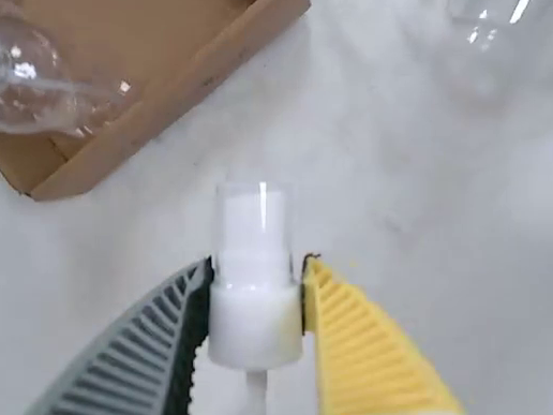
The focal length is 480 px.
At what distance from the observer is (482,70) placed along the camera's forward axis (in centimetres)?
23.5

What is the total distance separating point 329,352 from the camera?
9.8 centimetres

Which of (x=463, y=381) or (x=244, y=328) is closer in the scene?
(x=244, y=328)

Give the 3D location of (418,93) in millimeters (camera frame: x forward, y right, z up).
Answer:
(240, 70, 56)

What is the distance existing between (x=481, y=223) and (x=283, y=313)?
0.16 metres

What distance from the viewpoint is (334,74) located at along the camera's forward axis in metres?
0.24

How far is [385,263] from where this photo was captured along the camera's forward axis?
248 mm

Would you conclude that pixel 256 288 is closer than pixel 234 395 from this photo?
Yes

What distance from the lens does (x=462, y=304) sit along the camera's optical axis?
0.24 m

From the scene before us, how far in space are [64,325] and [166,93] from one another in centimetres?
15.4

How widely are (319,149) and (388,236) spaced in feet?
0.18

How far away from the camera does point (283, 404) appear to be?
25.9cm

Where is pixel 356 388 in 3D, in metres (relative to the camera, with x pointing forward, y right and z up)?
(0.088, 0.014, -0.033)

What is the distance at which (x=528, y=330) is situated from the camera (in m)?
0.24

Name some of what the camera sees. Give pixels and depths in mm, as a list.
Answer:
- cardboard box (189, 80): 210 mm
- table (457, 209): 242 mm

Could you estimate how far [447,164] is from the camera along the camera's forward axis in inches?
9.49

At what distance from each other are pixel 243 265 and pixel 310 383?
16.0 cm
